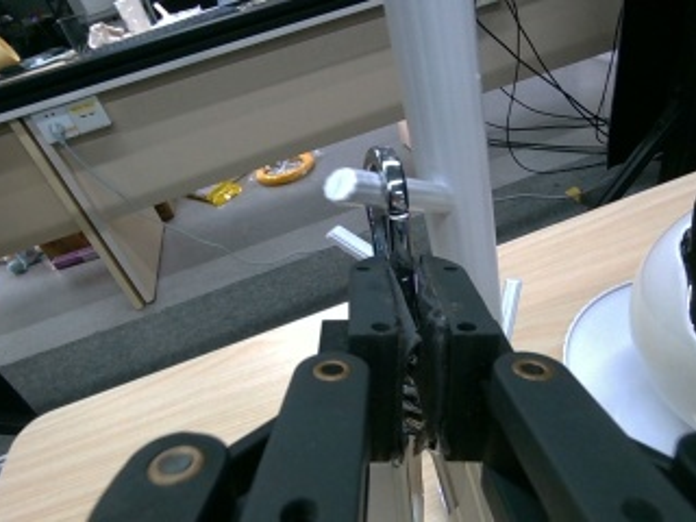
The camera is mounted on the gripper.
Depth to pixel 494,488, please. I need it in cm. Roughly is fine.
7 cm

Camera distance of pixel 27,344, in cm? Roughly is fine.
162 cm

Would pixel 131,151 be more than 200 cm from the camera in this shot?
no

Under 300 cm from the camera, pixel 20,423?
yes

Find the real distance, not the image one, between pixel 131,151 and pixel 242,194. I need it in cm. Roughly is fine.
86 cm

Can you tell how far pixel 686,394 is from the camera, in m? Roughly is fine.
0.20 m

